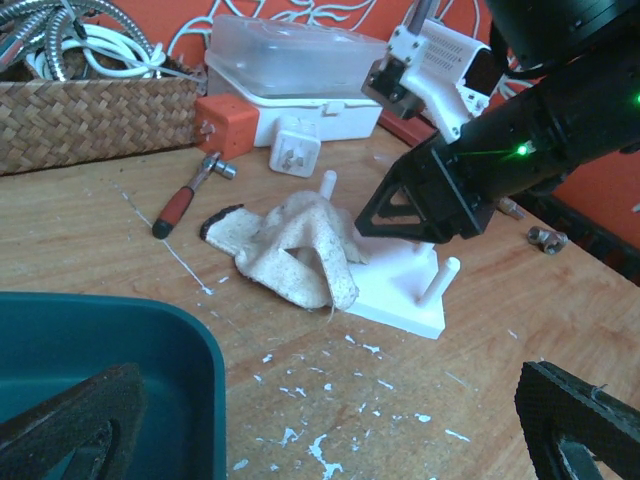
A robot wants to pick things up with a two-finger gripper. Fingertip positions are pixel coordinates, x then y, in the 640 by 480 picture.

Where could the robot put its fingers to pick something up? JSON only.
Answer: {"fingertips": [[154, 211], [194, 221]]}

